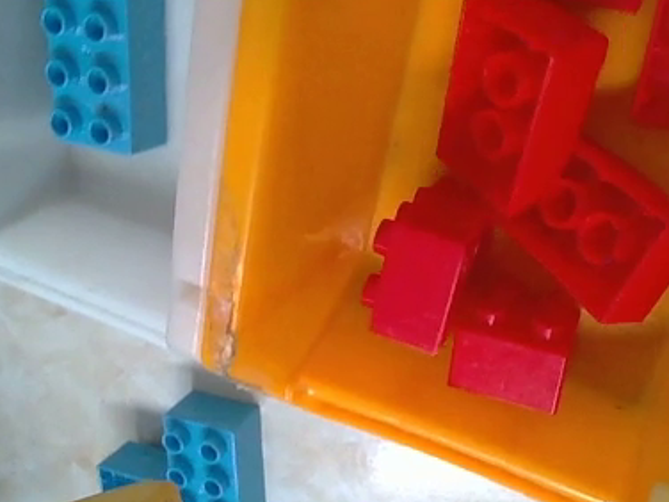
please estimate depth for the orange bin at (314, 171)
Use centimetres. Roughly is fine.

17 cm.

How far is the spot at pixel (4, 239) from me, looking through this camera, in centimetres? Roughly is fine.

25 cm.

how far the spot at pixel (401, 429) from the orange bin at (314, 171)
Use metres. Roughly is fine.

0.08 m.

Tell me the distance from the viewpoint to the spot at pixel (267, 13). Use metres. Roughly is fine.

0.14 m.

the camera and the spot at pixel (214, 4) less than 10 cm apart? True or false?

False.

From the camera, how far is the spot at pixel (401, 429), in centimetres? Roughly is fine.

20 cm.

